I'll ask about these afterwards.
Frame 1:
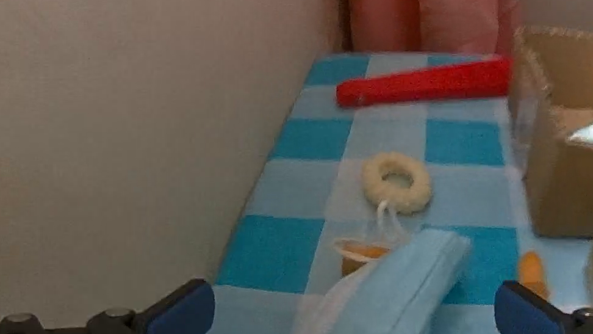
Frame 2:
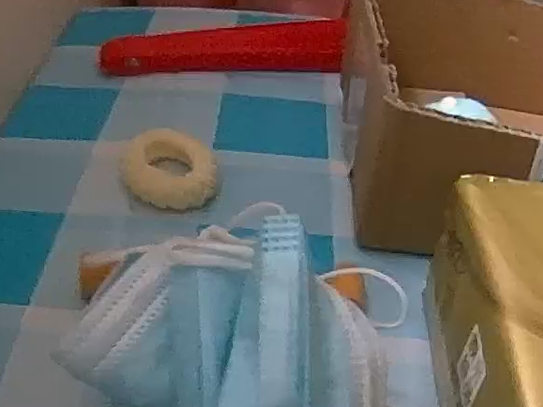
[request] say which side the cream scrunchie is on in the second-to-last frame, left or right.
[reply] right
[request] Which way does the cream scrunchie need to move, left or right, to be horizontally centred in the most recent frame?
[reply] right
